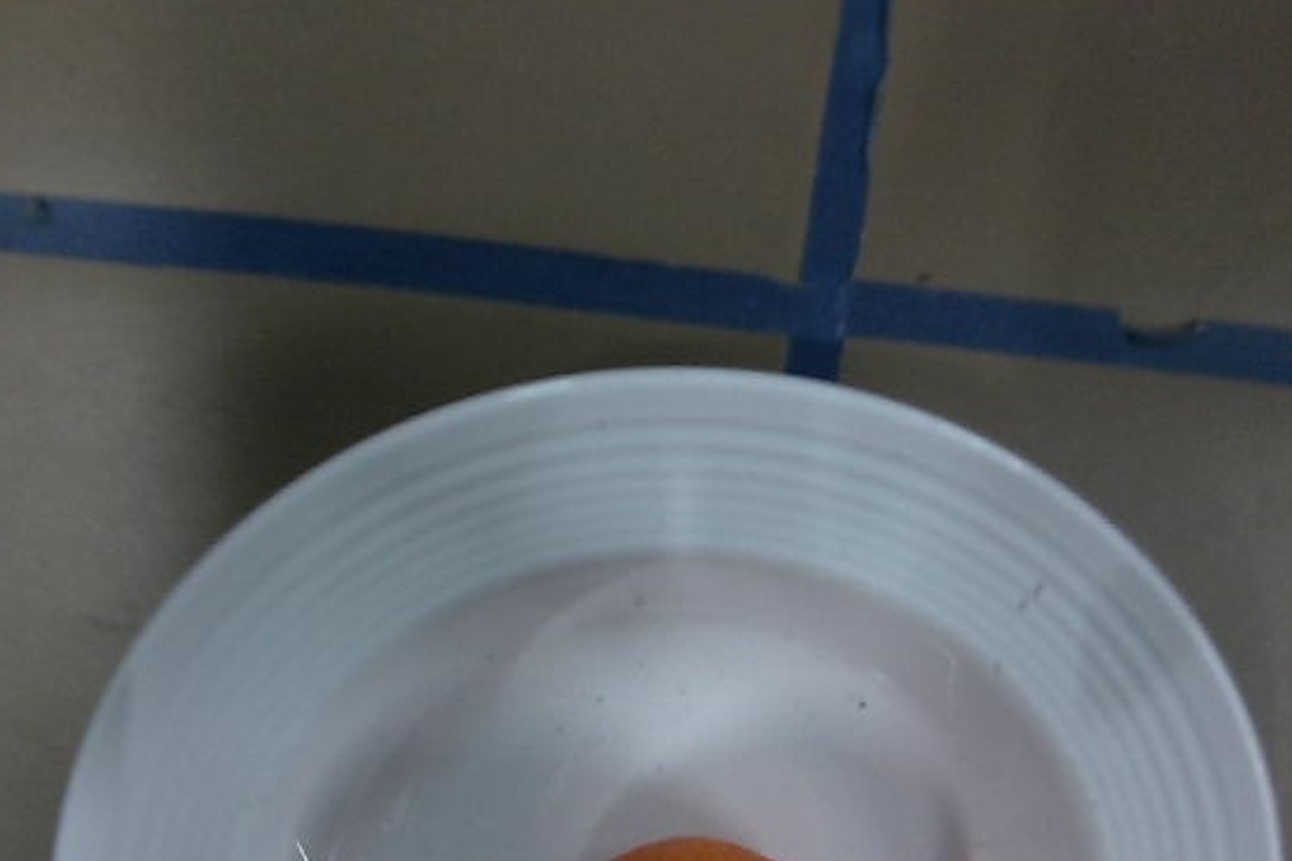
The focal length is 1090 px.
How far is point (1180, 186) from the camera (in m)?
0.19
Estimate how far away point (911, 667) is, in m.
0.19
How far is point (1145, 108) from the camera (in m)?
0.19
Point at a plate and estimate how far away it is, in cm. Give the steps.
Location: (576, 621)
Edges: (85, 739), (1256, 742)
Size in pixels = sqrt((1256 - 85)^2 + (742 - 739)^2) = 1171 px
Real size: about 19.8 cm
Depth = focal length * real size / size in pixels = 1090 * 19.8 / 1171 = 18.4 cm
